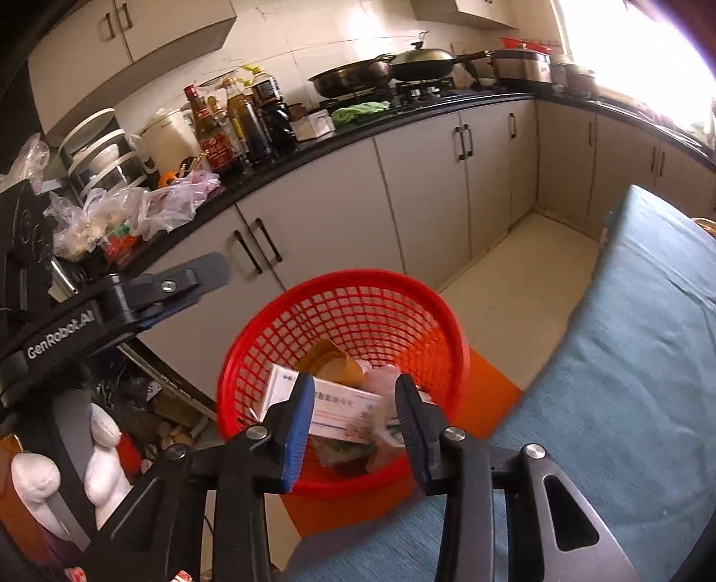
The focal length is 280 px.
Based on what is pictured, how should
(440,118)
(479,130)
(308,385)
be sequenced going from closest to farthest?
(308,385)
(440,118)
(479,130)

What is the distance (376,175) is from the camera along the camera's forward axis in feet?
2.217

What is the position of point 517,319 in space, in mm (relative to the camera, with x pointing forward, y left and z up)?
(959, -660, -44)

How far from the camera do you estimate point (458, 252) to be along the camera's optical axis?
1.084 metres

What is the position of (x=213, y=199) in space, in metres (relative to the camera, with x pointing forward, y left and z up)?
(0.480, 0.287, 0.223)

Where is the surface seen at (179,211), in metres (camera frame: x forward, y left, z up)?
(0.440, 0.343, 0.192)

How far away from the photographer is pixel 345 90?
691 millimetres

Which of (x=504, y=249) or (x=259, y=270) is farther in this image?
(x=504, y=249)

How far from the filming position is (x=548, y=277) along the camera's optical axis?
1.034 meters

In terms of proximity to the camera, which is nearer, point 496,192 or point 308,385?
point 308,385

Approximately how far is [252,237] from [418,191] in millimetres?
523

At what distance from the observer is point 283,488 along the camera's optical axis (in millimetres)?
64

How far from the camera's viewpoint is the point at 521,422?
13.2 centimetres

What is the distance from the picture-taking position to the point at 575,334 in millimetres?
154

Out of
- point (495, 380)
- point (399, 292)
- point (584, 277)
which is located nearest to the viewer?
point (399, 292)

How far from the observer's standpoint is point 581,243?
1084 mm

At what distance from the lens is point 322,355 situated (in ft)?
1.011

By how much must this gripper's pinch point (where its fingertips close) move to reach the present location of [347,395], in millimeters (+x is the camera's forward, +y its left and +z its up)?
(108, 6, -41)

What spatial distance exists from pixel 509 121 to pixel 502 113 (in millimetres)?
71

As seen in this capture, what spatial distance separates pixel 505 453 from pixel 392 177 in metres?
0.764

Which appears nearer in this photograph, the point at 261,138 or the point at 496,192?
the point at 261,138

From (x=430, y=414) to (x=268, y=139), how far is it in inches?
27.50

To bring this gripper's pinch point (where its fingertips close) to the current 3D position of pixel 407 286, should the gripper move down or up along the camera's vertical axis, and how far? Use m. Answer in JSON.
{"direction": "up", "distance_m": 0.056}

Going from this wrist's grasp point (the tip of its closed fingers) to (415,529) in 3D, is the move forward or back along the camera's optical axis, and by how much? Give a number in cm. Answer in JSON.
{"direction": "back", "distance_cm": 2.0}

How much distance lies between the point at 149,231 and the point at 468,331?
1.064 metres

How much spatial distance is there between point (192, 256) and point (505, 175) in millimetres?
1258

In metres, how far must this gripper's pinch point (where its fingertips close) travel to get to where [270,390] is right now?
0.111
